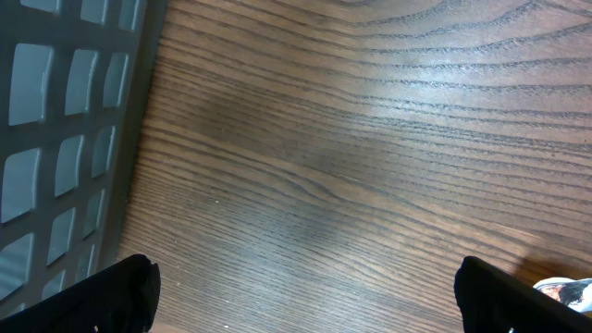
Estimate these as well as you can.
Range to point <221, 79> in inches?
Depth: 7.3 inches.
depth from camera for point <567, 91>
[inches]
Maybe 6.4 inches.
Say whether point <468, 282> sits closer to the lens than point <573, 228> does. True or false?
true
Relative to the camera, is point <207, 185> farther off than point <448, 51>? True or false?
true
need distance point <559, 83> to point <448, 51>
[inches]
Estimated: 2.5 inches.
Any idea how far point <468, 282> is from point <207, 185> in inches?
My estimate is 6.5 inches.
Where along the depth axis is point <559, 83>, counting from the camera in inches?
I'd estimate 6.4 inches.
